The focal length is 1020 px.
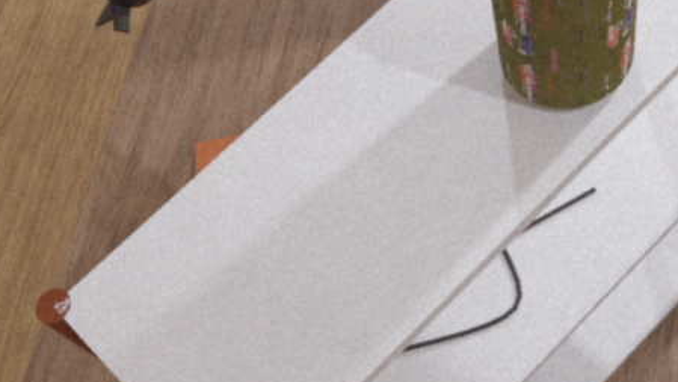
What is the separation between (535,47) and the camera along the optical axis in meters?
0.533

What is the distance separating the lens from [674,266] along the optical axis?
1071 mm

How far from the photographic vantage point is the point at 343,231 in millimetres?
583

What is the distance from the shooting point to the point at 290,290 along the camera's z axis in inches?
22.59

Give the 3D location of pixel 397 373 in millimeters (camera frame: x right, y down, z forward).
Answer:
(47, 148, 813)

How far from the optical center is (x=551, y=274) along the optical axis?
82.1 cm

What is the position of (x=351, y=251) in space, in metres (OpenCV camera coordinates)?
(0.007, 0.034, 0.576)

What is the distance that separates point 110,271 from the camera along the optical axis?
0.605 m

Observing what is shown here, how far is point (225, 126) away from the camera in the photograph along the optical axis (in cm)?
129.6

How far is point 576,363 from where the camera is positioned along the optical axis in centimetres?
104.9

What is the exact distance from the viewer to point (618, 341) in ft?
3.439

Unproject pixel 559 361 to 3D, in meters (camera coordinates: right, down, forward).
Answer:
(0.233, 0.181, 1.054)
